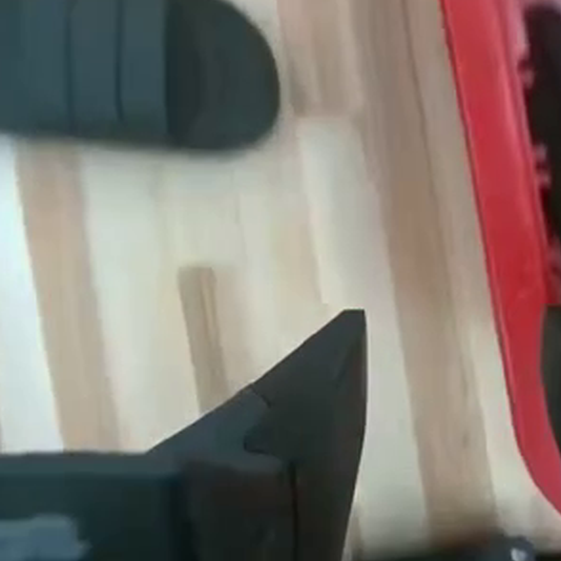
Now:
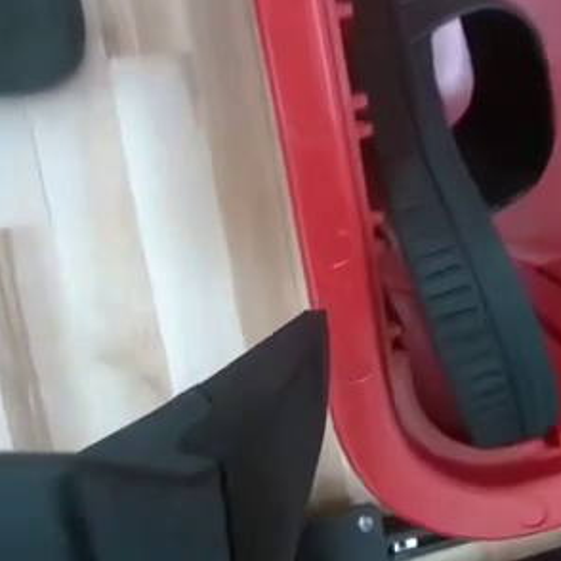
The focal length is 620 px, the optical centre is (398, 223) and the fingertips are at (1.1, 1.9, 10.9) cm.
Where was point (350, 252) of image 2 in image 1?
[533, 285]
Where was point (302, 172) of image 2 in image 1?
[491, 216]
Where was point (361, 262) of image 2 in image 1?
[542, 294]
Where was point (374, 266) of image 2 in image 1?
[553, 298]
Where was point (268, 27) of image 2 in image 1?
[465, 94]
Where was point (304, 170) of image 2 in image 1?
[492, 214]
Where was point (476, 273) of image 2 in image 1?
out of view
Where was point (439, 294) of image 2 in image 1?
out of view
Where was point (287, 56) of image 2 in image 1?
[479, 118]
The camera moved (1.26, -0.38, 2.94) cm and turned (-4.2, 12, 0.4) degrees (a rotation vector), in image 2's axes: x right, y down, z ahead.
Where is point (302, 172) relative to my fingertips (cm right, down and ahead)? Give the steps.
In image 1: (491, 216)
Lens distortion: small
Corrected for the turn = (491, 216) rotated by (4.2, -12, -0.4) degrees = (360, 170)
Shift in x = 360 - 302 = 58 px
Pixels from centre = 360 - 398 = -38 px
Depth = (focal length * move right - pixels from centre * move ahead) / shift = (620 * 1.26 - (-38) * 2.94) / 58 = (781.2 - (-111.72)) / 58 = 892.92 / 58 = 15.4 cm
Right of the camera = (x - centre x) * depth / focal length = (302 - 398) * 15.4 / 620 = -2.4 cm
Down from the camera = (y - centre y) * depth / focal length = (172 - 223) * 15.4 / 620 = -1.3 cm
From the fingertips = (right, down, depth) - fingertips = (-2.4, -1.3, 15.4) - (1.1, 1.9, 10.9) = (-3.5, -3.2, 4.5) cm
Between the fingers? no
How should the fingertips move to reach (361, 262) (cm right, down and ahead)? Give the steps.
In image 1: (542, 294)
Lens distortion: small
Corrected for the turn = (542, 294) rotated by (4.2, -12, -0.4) degrees = (409, 246)
Shift in x = 409 - 361 = 48 px
Pixels from centre = 409 - 398 = 11 px
Depth = (focal length * move right - pixels from centre * move ahead) / shift = (620 * 1.26 - 11 * 2.94) / 48 = (781.2 - 32.34) / 48 = 748.86 / 48 = 15.6 cm
Right of the camera = (x - centre x) * depth / focal length = (361 - 398) * 15.6 / 620 = -0.9 cm
Down from the camera = (y - centre y) * depth / focal length = (262 - 223) * 15.6 / 620 = 1.0 cm
From the fingertips = (right, down, depth) - fingertips = (-0.9, 1.0, 15.6) - (1.1, 1.9, 10.9) = (-2.0, -0.9, 4.7) cm
Between the fingers? no
